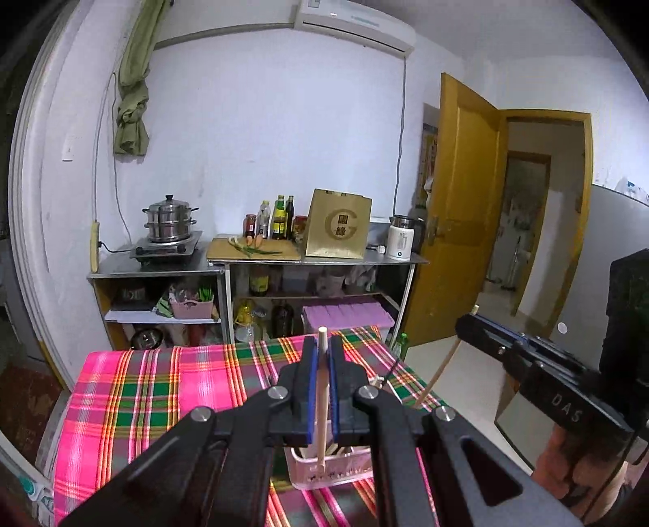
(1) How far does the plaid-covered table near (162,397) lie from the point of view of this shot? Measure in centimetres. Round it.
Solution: The depth is 37 cm.
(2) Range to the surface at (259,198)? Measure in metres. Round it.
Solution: Looks like 1.41 m.
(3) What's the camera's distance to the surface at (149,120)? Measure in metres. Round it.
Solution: Around 0.99 m.
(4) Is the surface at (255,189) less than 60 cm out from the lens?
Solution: no
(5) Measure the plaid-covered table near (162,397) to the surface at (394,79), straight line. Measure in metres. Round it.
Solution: Around 2.05 m.
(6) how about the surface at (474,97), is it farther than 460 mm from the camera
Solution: yes
